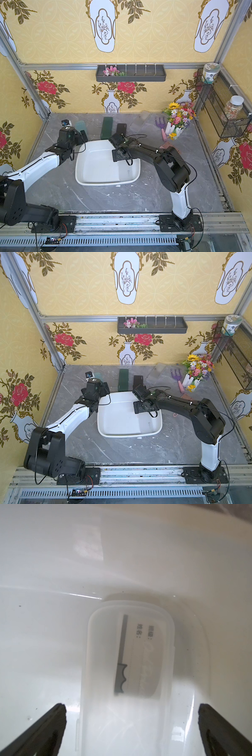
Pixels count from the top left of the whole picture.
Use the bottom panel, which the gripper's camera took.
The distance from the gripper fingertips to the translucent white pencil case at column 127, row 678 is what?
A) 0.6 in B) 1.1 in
B
